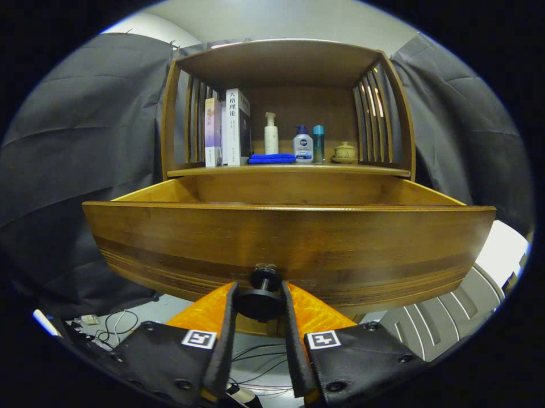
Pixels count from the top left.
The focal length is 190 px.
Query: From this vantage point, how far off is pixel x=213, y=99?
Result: 43.7 centimetres
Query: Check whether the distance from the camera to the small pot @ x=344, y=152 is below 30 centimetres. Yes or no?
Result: No
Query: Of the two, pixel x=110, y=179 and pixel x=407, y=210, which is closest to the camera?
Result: Pixel x=407, y=210
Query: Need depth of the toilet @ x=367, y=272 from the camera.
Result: I can't answer that: there isn't a toilet in the photo.
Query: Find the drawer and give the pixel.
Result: x=288, y=238
